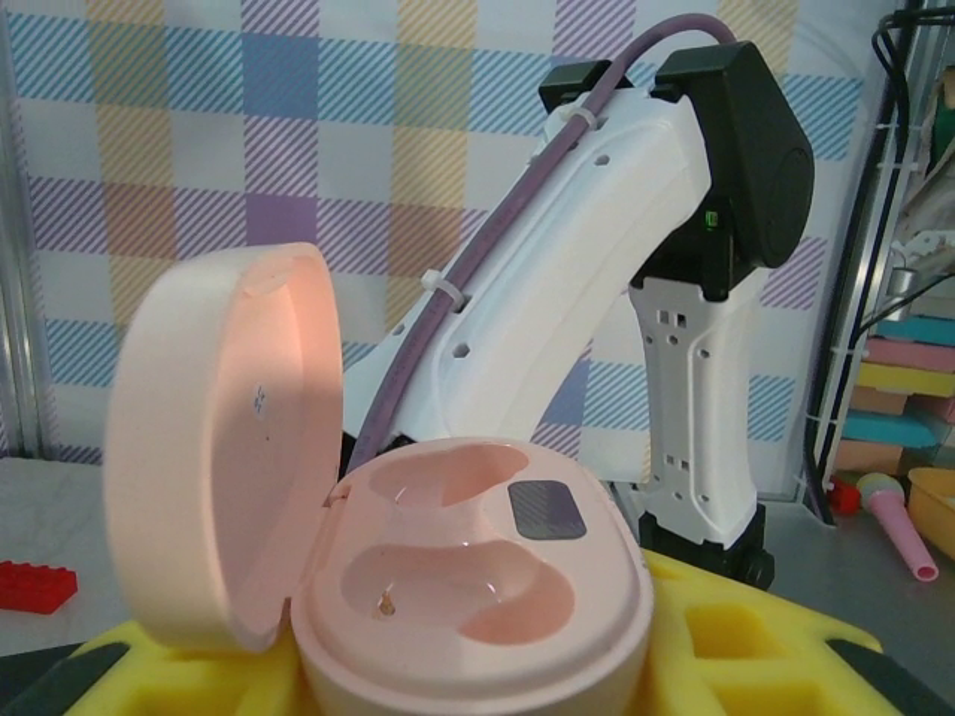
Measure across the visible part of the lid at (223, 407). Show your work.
True size ~ 4.0 cm
Edge pixels: (223, 252), (223, 648)
Size in pixels = 648 - 252 = 396 px
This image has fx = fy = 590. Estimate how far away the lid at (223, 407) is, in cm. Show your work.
Distance from the camera = focal length * true size / size in pixels = 590 * 4.0 / 396 = 6.0 cm
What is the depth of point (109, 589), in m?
0.504
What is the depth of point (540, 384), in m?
0.214
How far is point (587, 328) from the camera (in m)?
0.224
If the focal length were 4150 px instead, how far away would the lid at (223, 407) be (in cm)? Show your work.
Distance from the camera = focal length * true size / size in pixels = 4150 * 4.0 / 396 = 41.9 cm
